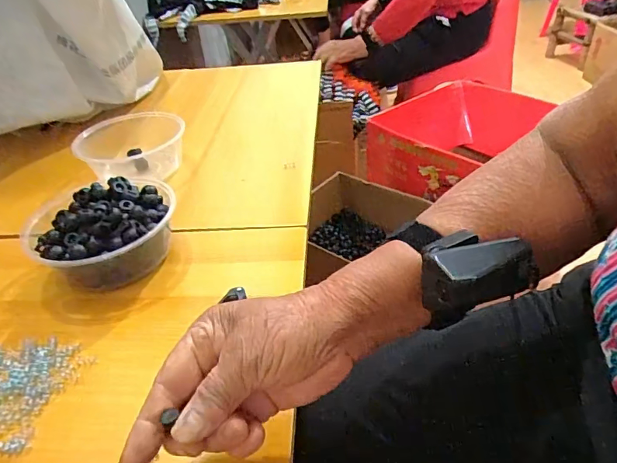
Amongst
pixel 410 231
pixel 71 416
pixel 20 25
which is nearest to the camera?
pixel 410 231

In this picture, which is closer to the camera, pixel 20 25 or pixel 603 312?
pixel 603 312

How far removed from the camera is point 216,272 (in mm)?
441

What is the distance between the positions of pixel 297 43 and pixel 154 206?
8.193 ft

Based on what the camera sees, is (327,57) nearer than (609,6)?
Yes

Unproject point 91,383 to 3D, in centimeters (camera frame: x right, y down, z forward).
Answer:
(-16.9, 11.8, 34.5)

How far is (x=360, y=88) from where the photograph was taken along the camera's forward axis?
132.3 cm

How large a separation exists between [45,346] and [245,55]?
5.795ft

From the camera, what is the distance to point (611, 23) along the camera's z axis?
1.944 meters

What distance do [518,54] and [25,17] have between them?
2538mm

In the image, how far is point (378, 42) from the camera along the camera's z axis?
1322 mm

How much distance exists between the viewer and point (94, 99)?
72.4cm

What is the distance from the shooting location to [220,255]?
18.14 inches

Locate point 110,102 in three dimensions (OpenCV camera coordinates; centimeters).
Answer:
(-33.1, -21.4, 74.2)

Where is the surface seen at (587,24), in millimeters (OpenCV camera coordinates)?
(1302, -963, 2066)

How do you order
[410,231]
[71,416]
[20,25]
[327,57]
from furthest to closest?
[327,57] > [20,25] > [71,416] > [410,231]

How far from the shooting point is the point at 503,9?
61.81 inches

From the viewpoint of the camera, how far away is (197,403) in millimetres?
238

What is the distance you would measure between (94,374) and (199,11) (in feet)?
4.257

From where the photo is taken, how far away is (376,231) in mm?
1065

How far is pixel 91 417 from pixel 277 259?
0.206 m

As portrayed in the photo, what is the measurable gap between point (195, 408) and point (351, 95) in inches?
47.17

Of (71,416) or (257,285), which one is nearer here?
(71,416)
